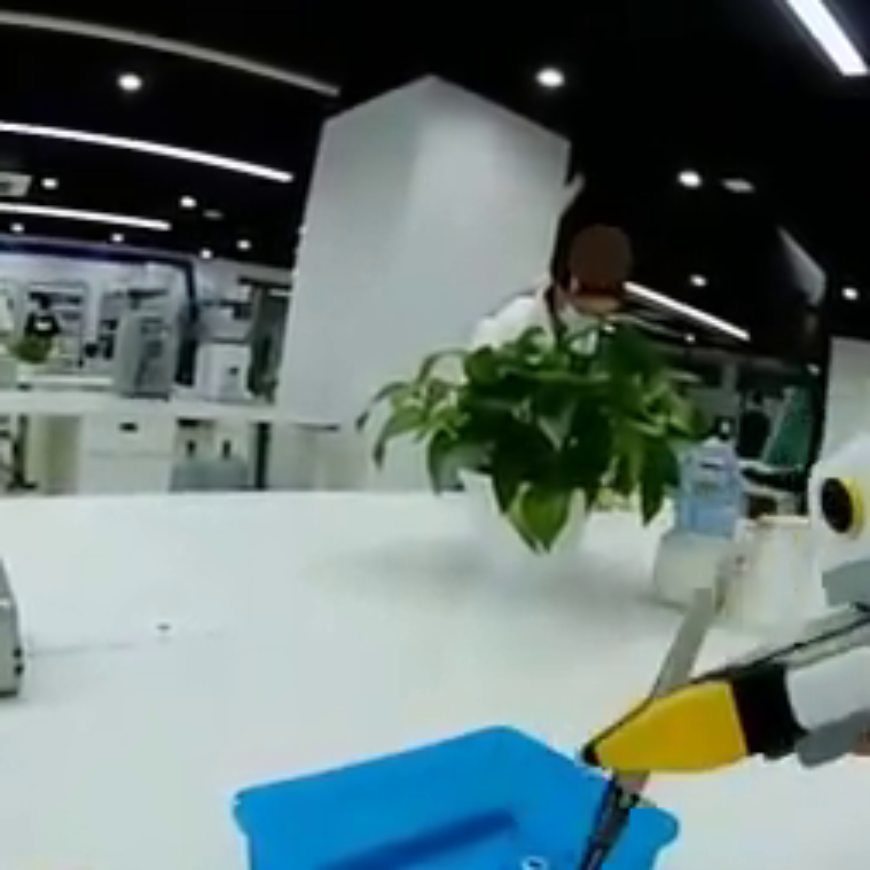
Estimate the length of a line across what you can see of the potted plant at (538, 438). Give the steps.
Actual size: about 31.8 cm
Endpoints: (427, 472), (681, 396)
Size in the image = sqrt((681 - 427)^2 + (472 - 396)^2) = 265 px
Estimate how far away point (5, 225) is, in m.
4.39
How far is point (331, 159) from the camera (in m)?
3.40
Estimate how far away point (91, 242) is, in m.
4.78
